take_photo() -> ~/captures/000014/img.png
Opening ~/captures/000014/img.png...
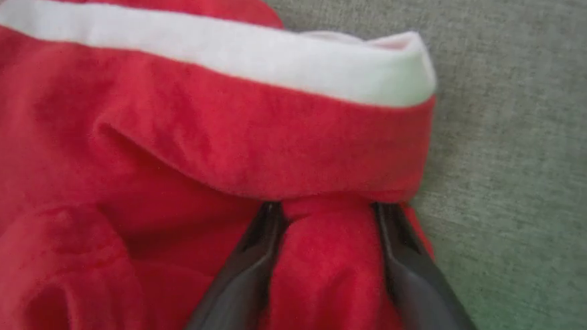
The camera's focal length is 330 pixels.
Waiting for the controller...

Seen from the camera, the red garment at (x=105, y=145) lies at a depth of 95 millimeters.
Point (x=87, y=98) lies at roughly 94 millimeters from the camera.
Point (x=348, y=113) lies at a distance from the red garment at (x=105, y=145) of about 66 millimeters.
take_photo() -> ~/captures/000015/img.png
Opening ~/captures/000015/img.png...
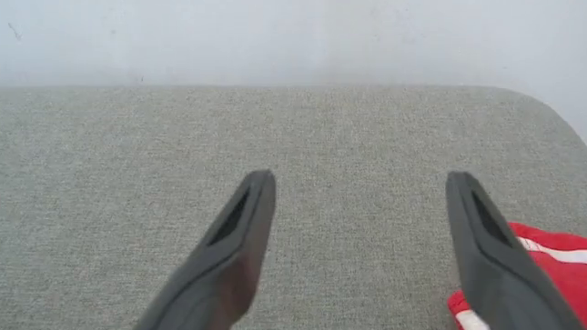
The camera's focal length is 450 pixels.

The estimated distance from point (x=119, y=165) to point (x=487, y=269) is 296 millimeters.
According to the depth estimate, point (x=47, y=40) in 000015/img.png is 520 millimeters from the camera.
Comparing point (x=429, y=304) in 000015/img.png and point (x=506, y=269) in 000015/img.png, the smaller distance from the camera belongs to point (x=506, y=269) in 000015/img.png.
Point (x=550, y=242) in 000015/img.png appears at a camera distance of 245 millimeters.
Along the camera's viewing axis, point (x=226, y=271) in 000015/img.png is 84 millimeters out.
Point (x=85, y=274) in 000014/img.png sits 86 millimeters from the camera.
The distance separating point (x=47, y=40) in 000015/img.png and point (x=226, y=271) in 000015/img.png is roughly 529 millimeters.
